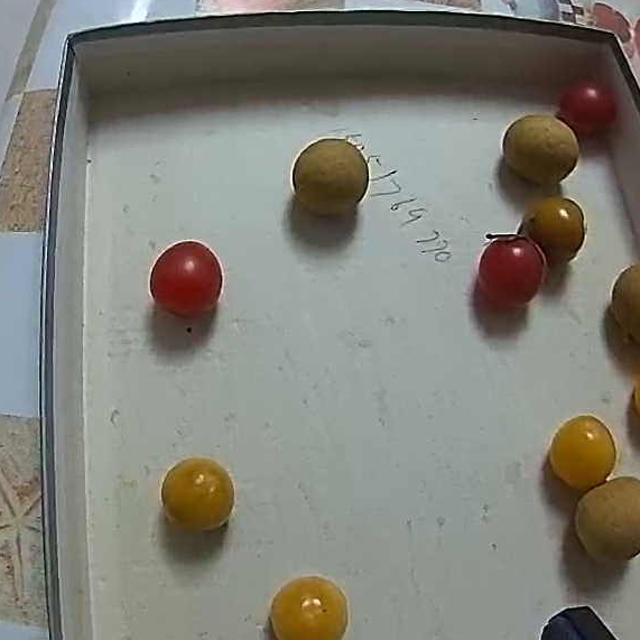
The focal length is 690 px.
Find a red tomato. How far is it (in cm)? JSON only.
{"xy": [187, 275], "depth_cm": 20.5}
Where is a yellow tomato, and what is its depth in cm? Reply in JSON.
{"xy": [305, 609], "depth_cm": 18.4}
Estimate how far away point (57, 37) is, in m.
0.255
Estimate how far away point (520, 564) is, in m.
0.202
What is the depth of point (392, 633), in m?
0.198
